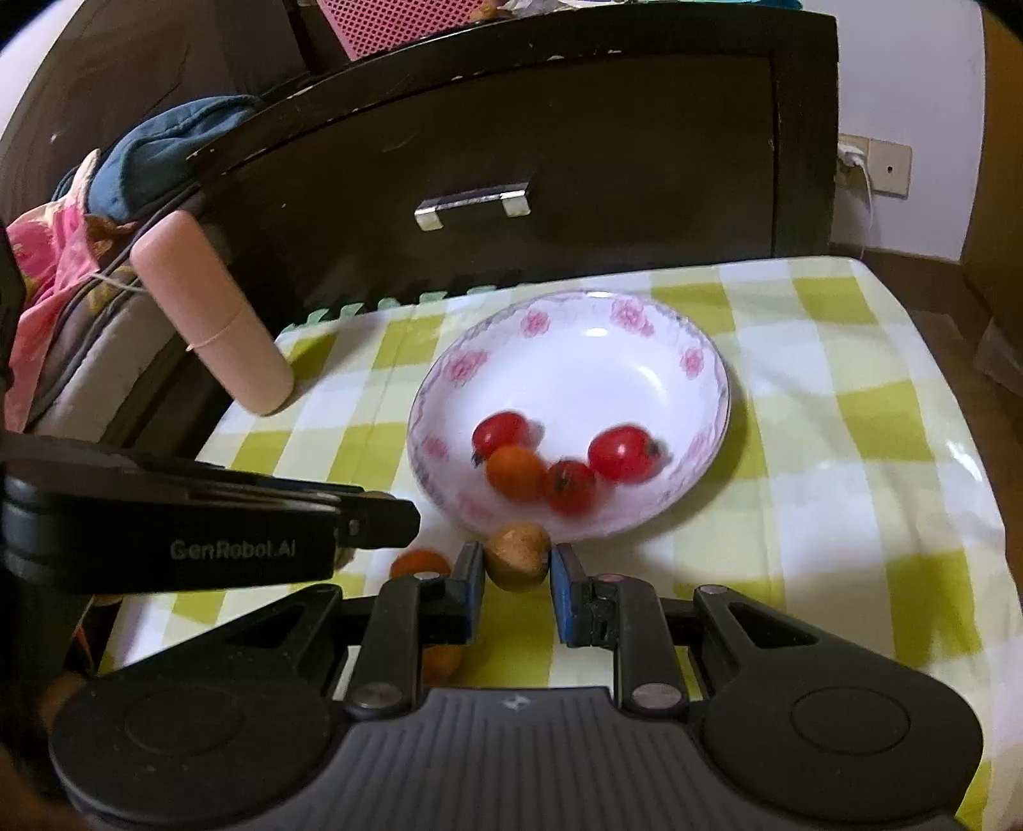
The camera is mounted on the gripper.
[request] Is the beige cylinder at [176, 261] down or up from the small brown fruit at [516, 555] as it appears in the image?
[reply] up
[request] Benchmarked against the cloth at [847, 506], is the small brown fruit at [516, 555] farther or closer from the viewer's standpoint?
[reply] closer
[request] The cloth at [847, 506] is the destination. Which way should the beige cylinder at [176, 261] be pushed: left or right?
[reply] right
[request] Does the red tomato at [623, 454] span more than 2 cm in width?
[reply] yes
[request] When the cloth at [847, 506] is moved to the red tomato at [623, 454], does it go right or left in the photo?
[reply] left
[request] To be at the beige cylinder at [176, 261], must the small brown fruit at [516, 555] go farther from the camera or closer to it?
[reply] farther
[request] To place the beige cylinder at [176, 261] at the small brown fruit at [516, 555], which direction across the image would it travel, left or right?
[reply] right
